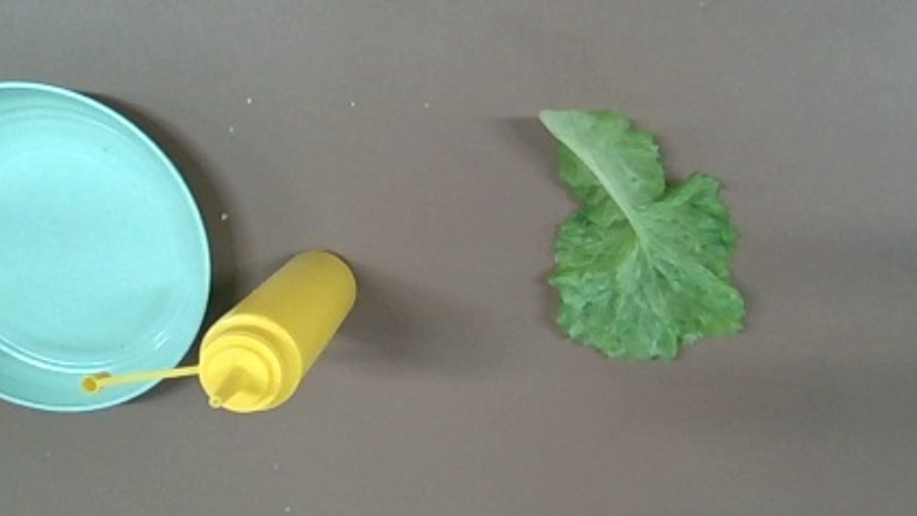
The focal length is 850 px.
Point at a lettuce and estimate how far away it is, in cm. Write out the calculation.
Location: (646, 242)
Endpoints: (638, 127), (650, 358)
Size in pixels = √((650 - 638)² + (358 - 127)²) = 231 px
Real size ≈ 14.0 cm
Distance = focal length · real size / size in pixels = 850 · 14.0 / 231 = 51.5 cm
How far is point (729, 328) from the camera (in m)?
0.52
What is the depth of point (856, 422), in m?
0.54
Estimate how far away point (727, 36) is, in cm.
47.9
